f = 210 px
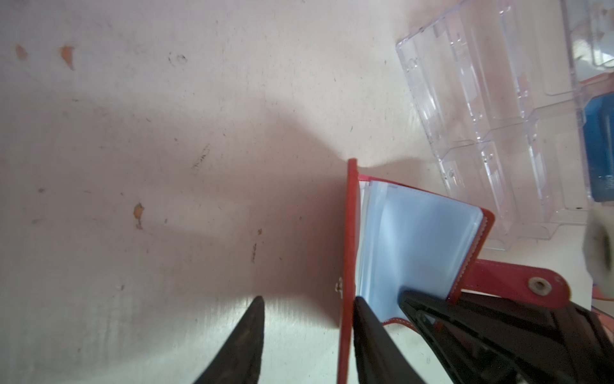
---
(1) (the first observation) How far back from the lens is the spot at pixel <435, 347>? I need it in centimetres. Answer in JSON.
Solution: {"value_cm": 14.8}
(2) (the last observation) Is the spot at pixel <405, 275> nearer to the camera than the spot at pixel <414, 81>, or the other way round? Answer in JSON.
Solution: {"value": "spot at pixel <405, 275>"}
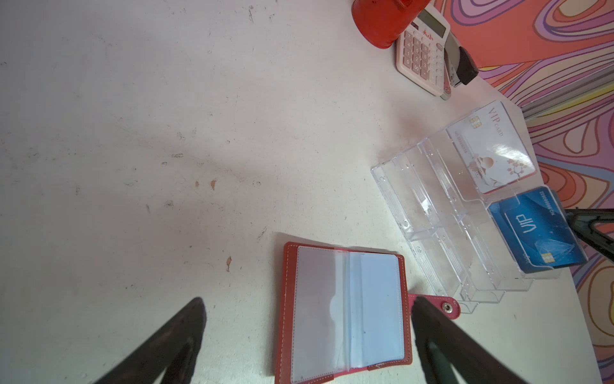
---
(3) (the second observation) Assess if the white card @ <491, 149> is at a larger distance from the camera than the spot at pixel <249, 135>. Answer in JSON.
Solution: {"value": true}
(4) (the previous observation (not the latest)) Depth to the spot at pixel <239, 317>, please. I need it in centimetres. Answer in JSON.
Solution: {"value_cm": 11.6}
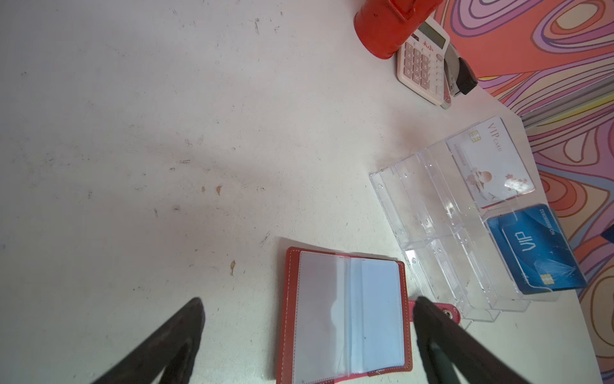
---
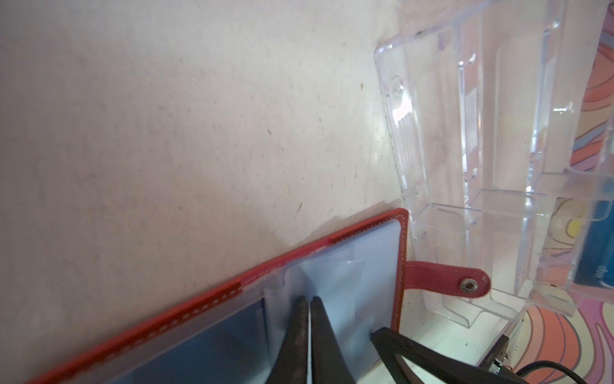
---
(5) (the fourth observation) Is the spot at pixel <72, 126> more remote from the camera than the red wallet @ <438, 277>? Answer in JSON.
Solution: {"value": false}
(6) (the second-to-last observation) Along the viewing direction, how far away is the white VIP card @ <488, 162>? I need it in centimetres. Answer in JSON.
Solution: {"value_cm": 25.4}
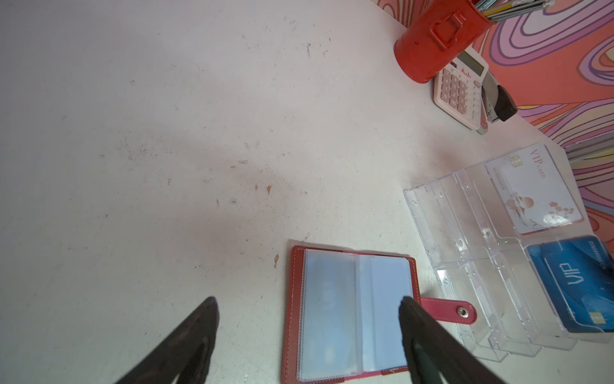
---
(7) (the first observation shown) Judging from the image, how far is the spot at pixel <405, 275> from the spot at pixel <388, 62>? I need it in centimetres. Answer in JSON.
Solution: {"value_cm": 14.5}
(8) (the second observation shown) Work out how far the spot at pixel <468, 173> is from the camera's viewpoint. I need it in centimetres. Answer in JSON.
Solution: {"value_cm": 26.0}
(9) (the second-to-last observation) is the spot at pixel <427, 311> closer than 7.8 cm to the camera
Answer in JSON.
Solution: {"value": false}
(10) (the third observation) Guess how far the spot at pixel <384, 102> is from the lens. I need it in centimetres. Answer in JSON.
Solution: {"value_cm": 34.5}
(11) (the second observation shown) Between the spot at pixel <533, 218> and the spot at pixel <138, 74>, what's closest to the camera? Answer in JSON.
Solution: {"value": "spot at pixel <138, 74>"}
